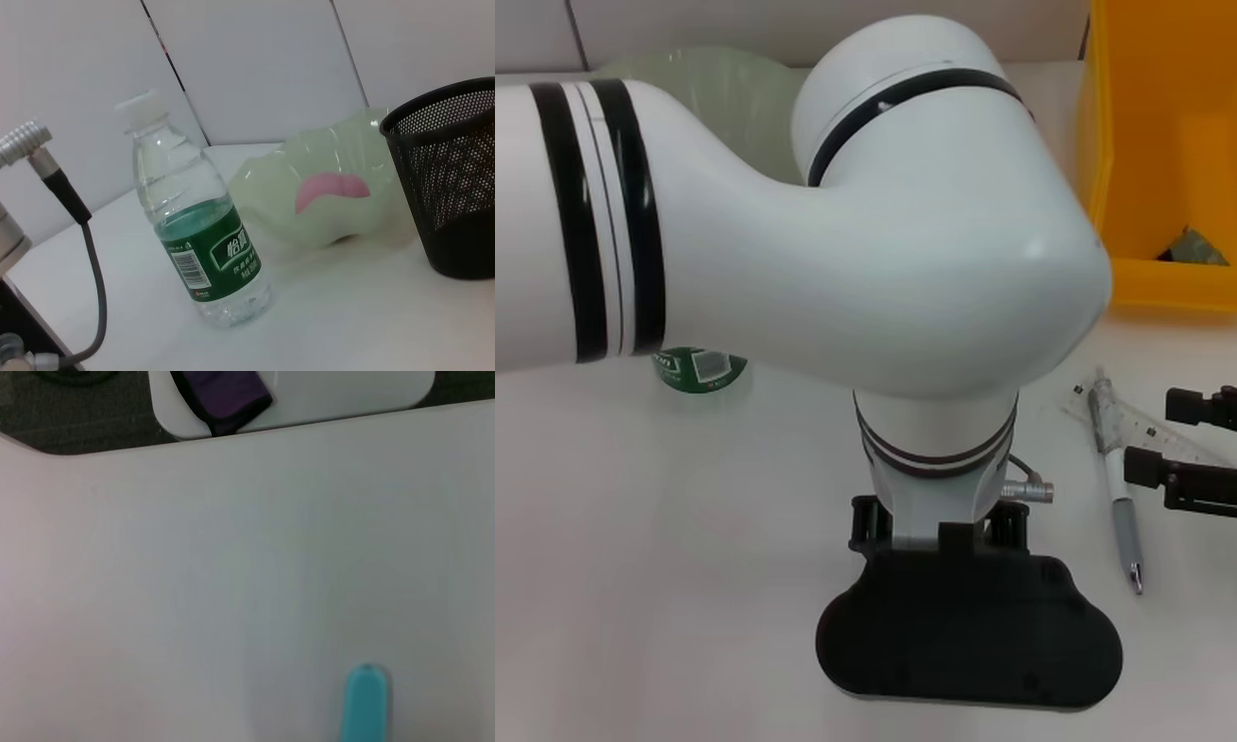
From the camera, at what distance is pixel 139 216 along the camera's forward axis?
2.553ft

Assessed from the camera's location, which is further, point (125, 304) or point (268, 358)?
point (125, 304)

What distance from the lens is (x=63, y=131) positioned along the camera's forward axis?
0.879 m

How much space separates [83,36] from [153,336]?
57.4 centimetres

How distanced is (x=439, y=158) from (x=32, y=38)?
0.693 m

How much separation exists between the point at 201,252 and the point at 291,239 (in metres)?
0.098

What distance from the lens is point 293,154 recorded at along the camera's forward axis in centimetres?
59.6

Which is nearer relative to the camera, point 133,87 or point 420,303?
point 420,303

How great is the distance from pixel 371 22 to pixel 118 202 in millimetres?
480

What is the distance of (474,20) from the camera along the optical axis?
0.511m

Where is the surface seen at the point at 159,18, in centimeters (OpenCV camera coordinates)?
(-13.9, -26.3, 92.1)

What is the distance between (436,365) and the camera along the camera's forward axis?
300 mm

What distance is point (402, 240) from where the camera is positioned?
1.423 feet

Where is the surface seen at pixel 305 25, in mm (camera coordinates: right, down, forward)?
(69, -189, 679)

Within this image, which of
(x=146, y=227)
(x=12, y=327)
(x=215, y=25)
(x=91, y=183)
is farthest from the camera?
(x=91, y=183)

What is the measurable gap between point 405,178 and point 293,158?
9.70 inches

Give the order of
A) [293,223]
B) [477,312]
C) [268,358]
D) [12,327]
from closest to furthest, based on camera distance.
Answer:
[12,327]
[477,312]
[268,358]
[293,223]

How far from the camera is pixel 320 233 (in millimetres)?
455

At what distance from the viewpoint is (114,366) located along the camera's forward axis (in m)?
0.440

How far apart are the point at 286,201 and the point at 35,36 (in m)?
0.501

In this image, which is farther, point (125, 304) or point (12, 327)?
point (125, 304)

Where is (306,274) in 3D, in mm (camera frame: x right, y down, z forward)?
(47, 70, 448)

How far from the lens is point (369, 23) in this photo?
1.982ft
